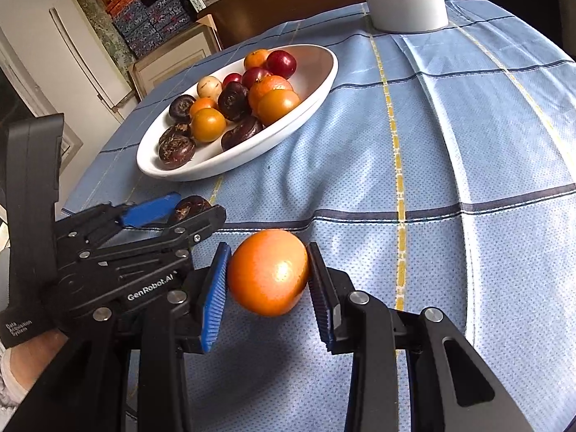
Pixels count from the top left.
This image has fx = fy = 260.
1. From the camera's view, to catch the white thermos jug at (415,6) before it topples sideways into the dark fruit at (234,102), put the support on its right or left side?
Left
2. Would a person facing the camera see the white thermos jug at (415,6) to the left of the orange at (268,268)?
Yes
